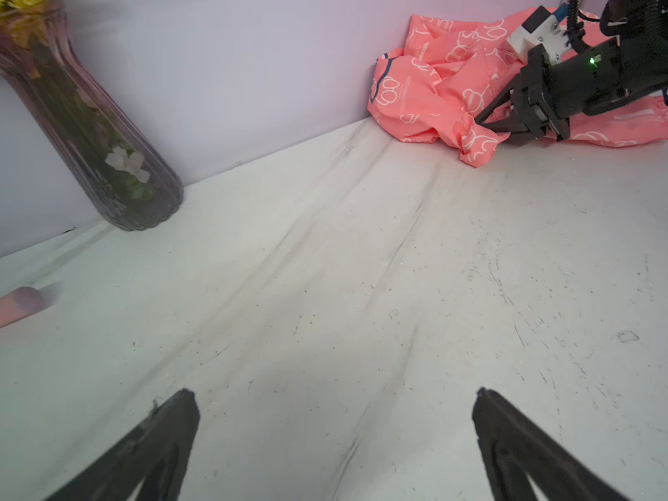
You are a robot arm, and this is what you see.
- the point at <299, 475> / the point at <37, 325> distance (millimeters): 333
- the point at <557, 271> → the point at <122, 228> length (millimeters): 521
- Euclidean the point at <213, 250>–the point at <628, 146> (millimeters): 565
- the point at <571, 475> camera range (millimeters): 60
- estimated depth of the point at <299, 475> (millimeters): 200
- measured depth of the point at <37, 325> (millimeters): 319
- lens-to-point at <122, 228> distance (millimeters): 391
